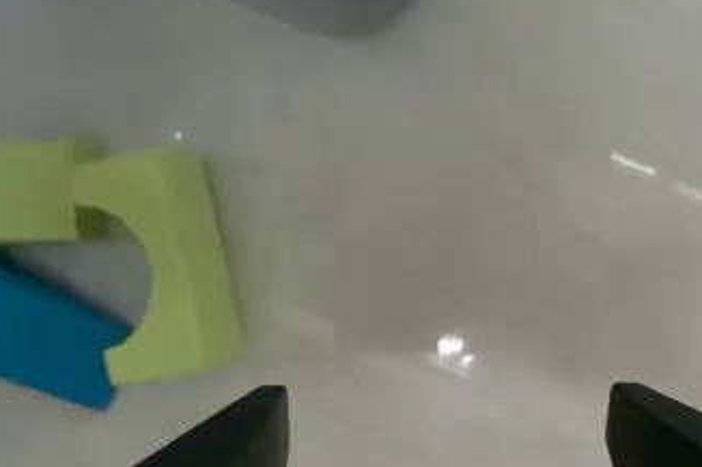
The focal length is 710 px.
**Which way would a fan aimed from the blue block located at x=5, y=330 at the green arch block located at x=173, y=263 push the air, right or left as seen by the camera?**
right

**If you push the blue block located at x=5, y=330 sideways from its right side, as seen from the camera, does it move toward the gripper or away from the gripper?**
away from the gripper

